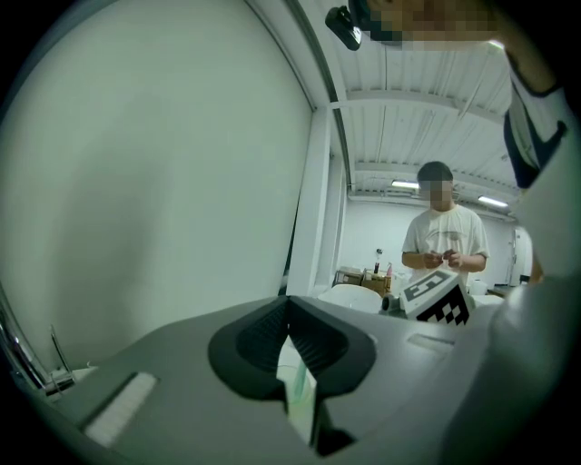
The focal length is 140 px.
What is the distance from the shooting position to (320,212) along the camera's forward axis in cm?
116.2

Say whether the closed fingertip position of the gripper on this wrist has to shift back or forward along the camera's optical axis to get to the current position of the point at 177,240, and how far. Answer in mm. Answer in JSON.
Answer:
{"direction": "forward", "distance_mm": 246}

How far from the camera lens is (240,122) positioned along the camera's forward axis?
49.2 centimetres

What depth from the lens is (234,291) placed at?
2.047 feet

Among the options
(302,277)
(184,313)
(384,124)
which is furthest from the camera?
(384,124)

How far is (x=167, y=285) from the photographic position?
0.33m

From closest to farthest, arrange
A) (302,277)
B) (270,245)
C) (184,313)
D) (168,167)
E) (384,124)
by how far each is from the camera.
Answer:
(168,167)
(184,313)
(270,245)
(302,277)
(384,124)

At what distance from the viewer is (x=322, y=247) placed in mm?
2053

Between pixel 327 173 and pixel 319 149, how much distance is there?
0.25 meters

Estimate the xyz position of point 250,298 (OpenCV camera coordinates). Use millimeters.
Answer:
(-240, 400, 757)

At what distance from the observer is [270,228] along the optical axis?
86.4cm

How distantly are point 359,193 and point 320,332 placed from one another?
4317 millimetres

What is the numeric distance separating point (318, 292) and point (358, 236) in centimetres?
271.9

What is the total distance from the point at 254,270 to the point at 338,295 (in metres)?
1.26

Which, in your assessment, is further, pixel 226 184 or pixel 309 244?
pixel 309 244

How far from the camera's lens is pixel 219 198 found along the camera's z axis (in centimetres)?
48.6

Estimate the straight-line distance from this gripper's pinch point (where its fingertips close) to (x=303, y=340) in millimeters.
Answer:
37

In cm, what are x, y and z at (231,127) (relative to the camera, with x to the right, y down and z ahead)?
(-24.3, -43.7, 46.4)

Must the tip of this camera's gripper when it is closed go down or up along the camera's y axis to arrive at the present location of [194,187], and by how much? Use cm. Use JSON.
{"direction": "up", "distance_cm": 20.0}

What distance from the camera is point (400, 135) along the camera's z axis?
155.2 cm

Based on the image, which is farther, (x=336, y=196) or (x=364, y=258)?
(x=364, y=258)

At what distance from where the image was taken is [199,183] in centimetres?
39.9

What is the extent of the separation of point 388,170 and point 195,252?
3.33m

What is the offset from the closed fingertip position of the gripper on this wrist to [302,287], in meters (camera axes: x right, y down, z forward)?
(0.102, 0.430, 1.025)

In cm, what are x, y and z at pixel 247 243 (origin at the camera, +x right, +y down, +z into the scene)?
(-21.9, 6.1, 68.0)

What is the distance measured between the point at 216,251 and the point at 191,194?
0.24 m

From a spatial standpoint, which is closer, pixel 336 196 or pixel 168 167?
pixel 168 167
